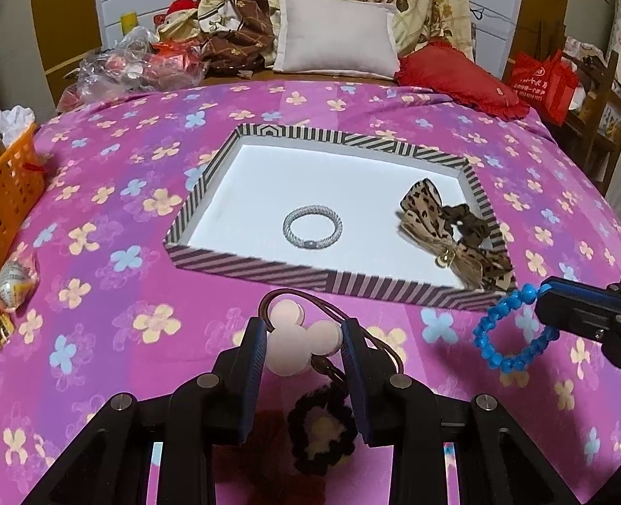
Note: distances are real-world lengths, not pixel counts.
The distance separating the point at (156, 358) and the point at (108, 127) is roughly 52.3 cm.
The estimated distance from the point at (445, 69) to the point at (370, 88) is 31.4 cm.
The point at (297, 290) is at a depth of 25.3 cm.
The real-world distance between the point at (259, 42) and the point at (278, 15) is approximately 18.6 cm.
